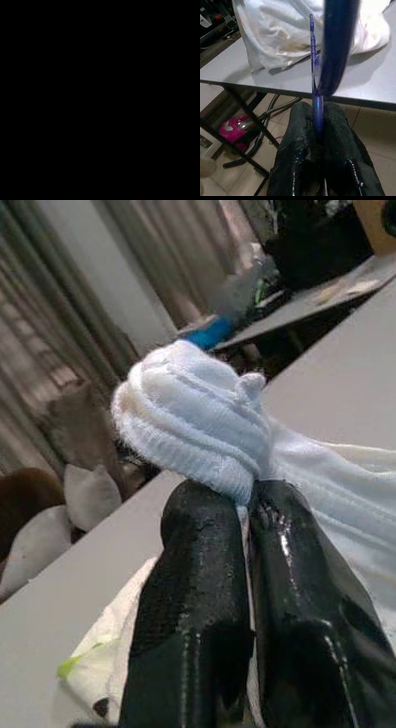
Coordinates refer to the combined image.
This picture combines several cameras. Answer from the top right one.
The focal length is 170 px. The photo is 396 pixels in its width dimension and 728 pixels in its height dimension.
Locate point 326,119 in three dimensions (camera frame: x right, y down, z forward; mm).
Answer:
(13, 10, 74)

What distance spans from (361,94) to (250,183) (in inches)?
38.84

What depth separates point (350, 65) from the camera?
28.6cm

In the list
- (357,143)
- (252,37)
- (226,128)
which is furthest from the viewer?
(226,128)

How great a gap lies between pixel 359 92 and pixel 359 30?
0.10 metres

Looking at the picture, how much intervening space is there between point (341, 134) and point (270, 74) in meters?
0.33

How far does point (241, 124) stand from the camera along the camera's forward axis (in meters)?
1.18

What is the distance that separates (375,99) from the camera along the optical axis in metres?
0.22

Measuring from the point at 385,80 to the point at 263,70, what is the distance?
0.28m

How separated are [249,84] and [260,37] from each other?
121 millimetres

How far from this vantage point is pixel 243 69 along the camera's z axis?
0.47 m

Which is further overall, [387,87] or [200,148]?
[200,148]

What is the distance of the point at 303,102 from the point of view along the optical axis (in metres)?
0.09

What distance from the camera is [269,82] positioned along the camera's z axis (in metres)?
0.35

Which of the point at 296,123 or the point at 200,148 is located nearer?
the point at 296,123

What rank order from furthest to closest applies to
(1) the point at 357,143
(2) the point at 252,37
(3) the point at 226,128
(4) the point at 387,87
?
(3) the point at 226,128 > (2) the point at 252,37 > (4) the point at 387,87 > (1) the point at 357,143

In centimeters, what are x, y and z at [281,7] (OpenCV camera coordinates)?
(-2.7, -14.8, 26.9)

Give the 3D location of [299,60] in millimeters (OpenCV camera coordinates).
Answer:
(3, -81, 358)

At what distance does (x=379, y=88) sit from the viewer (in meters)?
0.23

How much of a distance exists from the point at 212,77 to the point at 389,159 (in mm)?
830

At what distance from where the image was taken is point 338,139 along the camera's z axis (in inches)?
2.45

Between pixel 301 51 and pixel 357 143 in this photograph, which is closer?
pixel 357 143

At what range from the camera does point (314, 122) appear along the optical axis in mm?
75
